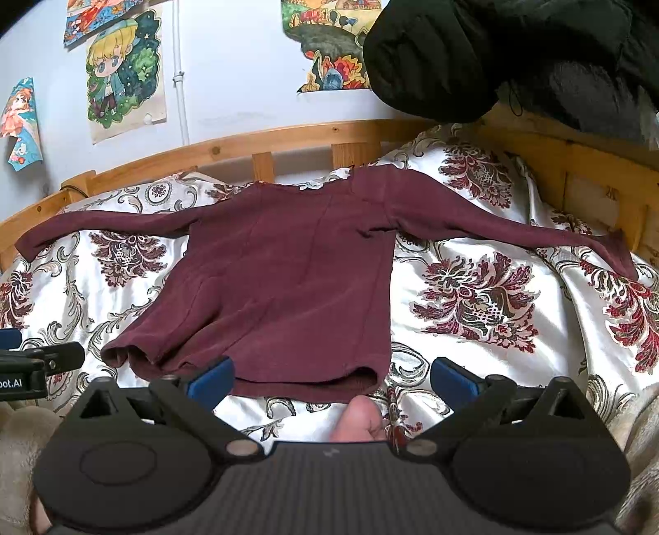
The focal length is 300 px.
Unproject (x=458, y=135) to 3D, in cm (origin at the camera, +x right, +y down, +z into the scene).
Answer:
(26.4, -31.6, 54.8)

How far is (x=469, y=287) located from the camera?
1.186ft

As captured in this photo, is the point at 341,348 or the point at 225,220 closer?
the point at 341,348

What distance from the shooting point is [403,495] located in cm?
4.2

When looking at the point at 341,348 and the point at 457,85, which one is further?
the point at 457,85

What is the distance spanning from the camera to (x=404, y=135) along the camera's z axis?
0.672 metres

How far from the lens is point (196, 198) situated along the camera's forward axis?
620 millimetres

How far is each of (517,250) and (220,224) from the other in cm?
49.9

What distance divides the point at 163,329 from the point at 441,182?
488 millimetres

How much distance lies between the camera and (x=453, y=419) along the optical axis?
65 millimetres

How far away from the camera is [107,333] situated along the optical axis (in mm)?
345

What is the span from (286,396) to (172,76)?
80.6 cm

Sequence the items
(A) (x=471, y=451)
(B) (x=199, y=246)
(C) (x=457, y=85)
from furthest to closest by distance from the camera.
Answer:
1. (B) (x=199, y=246)
2. (C) (x=457, y=85)
3. (A) (x=471, y=451)

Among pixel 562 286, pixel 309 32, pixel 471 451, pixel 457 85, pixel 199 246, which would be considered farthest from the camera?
pixel 309 32

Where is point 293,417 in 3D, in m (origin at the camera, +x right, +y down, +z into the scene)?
(-0.033, 0.111, 0.240)

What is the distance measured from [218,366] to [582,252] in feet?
1.314

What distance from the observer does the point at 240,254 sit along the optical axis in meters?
0.476

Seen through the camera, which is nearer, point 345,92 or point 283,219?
point 283,219

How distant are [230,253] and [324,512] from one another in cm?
48.0

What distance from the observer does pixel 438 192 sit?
18.30 inches

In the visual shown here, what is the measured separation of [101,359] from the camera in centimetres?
29.3

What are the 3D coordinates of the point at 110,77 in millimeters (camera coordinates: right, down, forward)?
(-612, -574, 521)

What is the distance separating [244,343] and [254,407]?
0.276 ft
